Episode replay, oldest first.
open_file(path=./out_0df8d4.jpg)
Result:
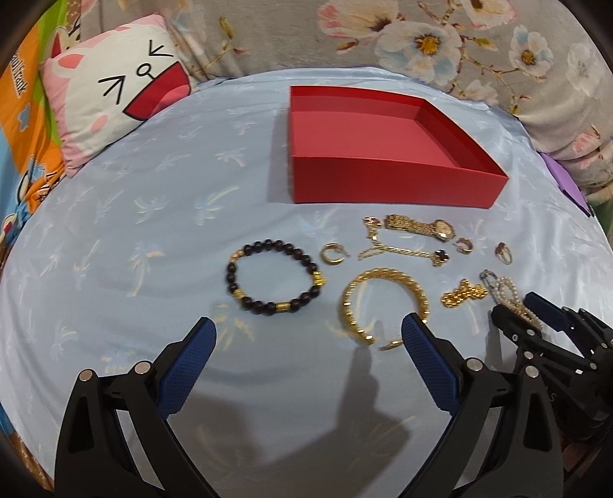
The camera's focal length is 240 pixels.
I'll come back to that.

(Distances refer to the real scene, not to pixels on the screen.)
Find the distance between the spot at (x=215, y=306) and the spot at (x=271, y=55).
22.9 inches.
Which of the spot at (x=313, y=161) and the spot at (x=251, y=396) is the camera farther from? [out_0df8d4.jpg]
The spot at (x=313, y=161).
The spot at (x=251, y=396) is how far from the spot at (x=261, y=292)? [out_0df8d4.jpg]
2.8 inches.
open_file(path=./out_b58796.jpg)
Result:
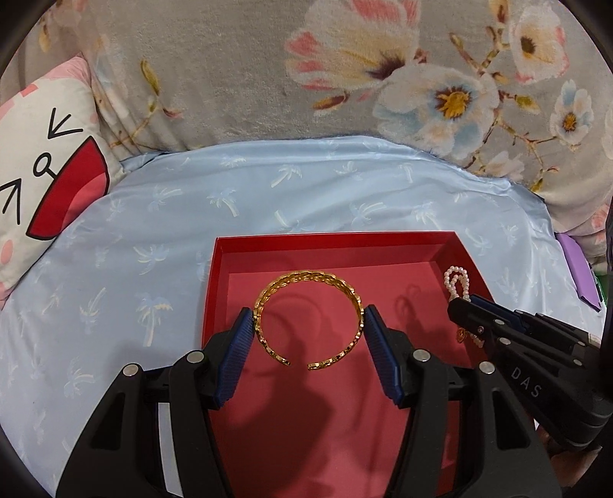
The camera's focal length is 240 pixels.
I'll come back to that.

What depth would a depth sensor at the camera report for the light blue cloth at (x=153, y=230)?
9.6 inches.
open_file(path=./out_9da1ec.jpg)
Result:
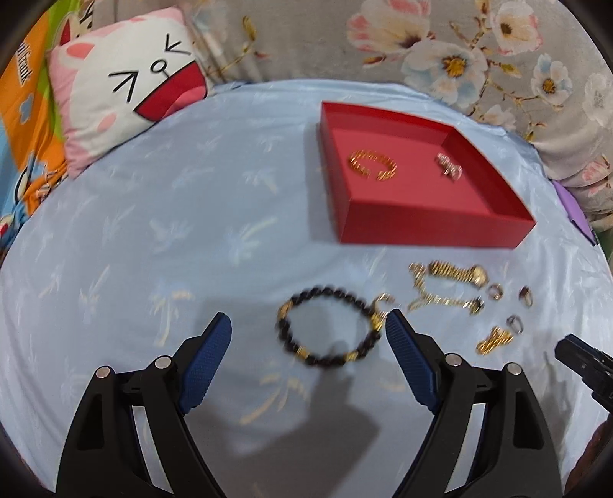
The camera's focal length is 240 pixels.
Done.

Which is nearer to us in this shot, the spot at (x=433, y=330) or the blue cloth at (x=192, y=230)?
The spot at (x=433, y=330).
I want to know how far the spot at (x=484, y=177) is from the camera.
10.3 inches.
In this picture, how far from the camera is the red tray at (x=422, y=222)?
6.9 inches.
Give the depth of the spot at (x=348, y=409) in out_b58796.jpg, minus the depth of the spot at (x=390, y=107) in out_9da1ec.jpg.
-9.5 inches.
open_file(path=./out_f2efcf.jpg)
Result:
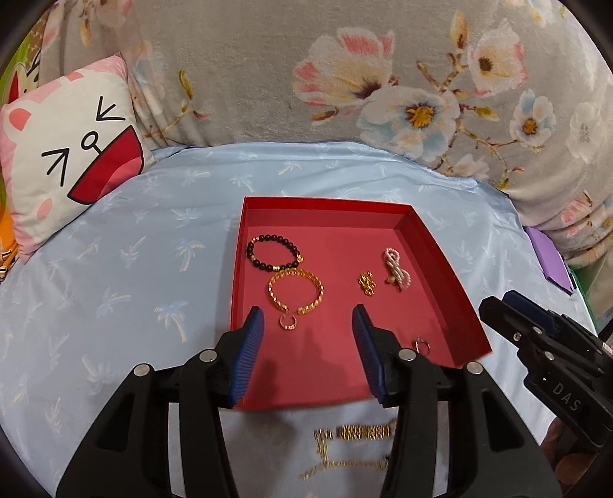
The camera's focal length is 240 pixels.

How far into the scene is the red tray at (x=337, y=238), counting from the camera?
12.7 inches.
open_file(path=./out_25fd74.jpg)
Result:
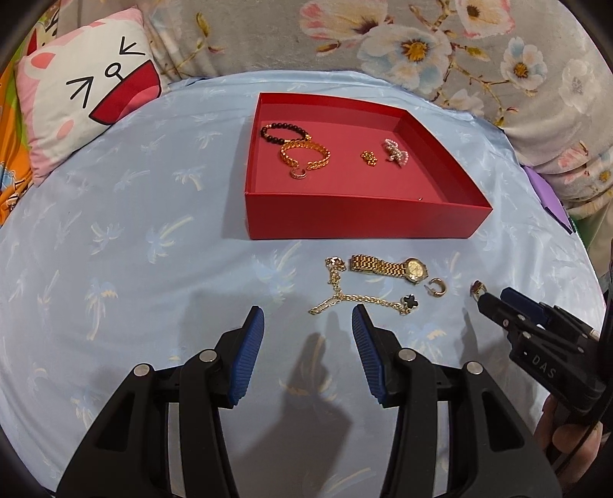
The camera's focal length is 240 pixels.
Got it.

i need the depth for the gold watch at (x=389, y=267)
7.3 inches.
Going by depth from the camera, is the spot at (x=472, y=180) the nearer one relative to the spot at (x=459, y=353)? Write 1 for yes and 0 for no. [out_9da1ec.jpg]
0
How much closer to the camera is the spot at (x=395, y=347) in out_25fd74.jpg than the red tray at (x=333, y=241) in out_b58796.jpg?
5.0 inches.
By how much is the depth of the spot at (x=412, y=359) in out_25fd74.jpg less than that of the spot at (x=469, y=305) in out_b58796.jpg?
2.3 inches.
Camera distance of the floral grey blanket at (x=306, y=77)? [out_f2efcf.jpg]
13.6 inches.
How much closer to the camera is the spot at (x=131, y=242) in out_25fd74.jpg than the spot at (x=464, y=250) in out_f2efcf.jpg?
6.5 inches.
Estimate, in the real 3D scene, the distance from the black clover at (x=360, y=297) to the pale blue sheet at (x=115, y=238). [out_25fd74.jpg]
8.9 inches.
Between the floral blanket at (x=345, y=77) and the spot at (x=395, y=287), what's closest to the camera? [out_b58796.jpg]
The spot at (x=395, y=287).
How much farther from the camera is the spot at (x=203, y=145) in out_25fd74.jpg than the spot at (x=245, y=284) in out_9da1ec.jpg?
4.1 inches.
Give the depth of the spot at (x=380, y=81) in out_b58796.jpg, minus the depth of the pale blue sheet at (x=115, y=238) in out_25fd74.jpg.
3.6 inches.
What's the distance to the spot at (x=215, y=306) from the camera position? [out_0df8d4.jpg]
5.9 inches.
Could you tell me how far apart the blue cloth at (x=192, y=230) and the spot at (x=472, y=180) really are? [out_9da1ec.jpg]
15.2 inches.
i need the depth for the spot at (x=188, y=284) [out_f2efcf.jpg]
9.5 inches.
